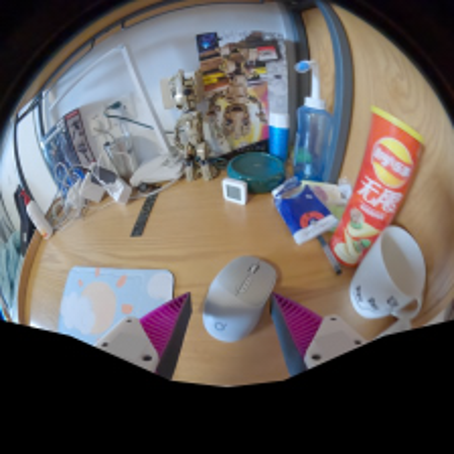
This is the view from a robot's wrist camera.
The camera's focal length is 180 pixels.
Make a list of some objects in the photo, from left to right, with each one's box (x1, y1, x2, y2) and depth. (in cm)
1. light blue mouse pad: [59, 268, 174, 345]; 20.7 cm
2. white power adapter: [79, 172, 105, 203]; 35.3 cm
3. white power adapter: [91, 166, 132, 205]; 34.4 cm
4. black ruler: [132, 193, 158, 237]; 30.6 cm
5. gold robot figure: [160, 69, 215, 180]; 25.8 cm
6. gray computer mouse: [203, 255, 276, 343]; 16.3 cm
7. small white digital thermometer: [221, 178, 247, 205]; 30.4 cm
8. teal round container: [227, 152, 286, 193]; 33.0 cm
9. blue tissue pack: [272, 176, 338, 245]; 27.0 cm
10. blue pump bottle: [294, 61, 332, 180]; 24.7 cm

